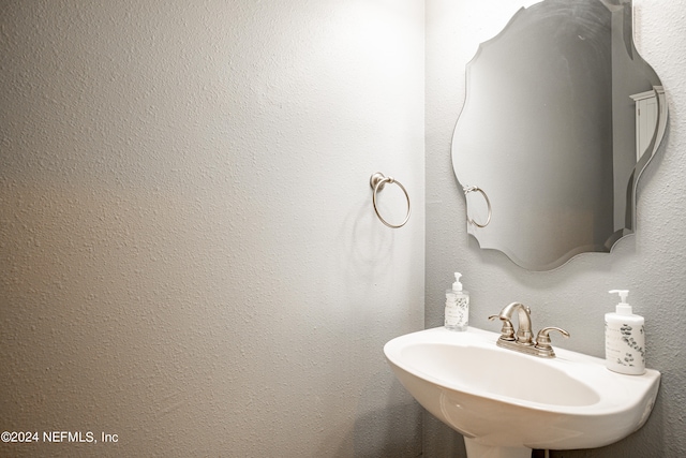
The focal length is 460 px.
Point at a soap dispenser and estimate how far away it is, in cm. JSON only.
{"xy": [624, 338], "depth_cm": 92.2}
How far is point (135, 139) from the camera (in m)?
0.979
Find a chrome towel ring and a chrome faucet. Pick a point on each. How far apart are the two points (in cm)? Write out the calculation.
Chrome towel ring: pixel (379, 186), depth ≈ 130.3 cm
Chrome faucet: pixel (524, 333), depth ≈ 107.8 cm
Offset in the image plane ≈ 48.7 cm
Depth offset = 130.3 − 107.8 = 22.5 cm
Total distance = √(offset in the image plane² + depth offset²) = √(48.7² + 22.5²) = 53.6 cm
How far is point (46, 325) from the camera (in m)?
0.901
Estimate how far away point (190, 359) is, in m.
1.034
